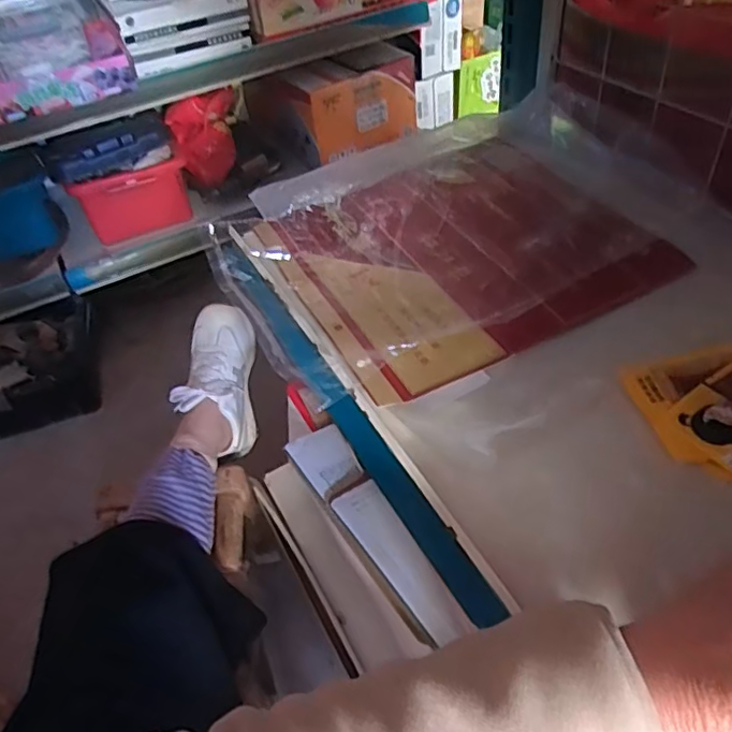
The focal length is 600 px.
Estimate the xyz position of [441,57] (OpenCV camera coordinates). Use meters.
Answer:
(0.204, -0.833, 1.631)

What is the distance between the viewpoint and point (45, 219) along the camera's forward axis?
49.02 inches

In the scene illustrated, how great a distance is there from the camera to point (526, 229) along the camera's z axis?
1.750 feet

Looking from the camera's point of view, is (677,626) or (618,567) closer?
(677,626)

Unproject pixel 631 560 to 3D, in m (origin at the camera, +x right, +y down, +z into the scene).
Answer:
(0.147, 0.108, 0.335)

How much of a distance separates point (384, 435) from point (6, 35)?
3.457 feet

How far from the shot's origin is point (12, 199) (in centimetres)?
117.2

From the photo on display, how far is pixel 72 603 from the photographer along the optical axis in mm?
639

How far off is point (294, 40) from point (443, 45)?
0.50 meters

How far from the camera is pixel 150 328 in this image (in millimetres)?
1357

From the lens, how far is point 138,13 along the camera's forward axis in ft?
3.58

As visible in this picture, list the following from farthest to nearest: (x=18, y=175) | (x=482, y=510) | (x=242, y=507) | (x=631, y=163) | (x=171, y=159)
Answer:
(x=171, y=159) → (x=18, y=175) → (x=242, y=507) → (x=631, y=163) → (x=482, y=510)

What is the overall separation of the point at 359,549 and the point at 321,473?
3.82 inches

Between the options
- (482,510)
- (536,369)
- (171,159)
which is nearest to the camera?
(482,510)

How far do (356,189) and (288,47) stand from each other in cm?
94.3

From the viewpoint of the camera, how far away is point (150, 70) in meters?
1.15

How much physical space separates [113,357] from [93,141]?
45.2cm

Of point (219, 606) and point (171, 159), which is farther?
point (171, 159)

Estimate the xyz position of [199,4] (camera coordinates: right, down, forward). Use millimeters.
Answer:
(-316, -684, 1144)

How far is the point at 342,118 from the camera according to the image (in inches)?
55.23

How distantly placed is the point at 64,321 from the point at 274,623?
772 millimetres

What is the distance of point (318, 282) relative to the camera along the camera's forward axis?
0.53 m

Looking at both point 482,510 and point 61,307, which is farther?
point 61,307
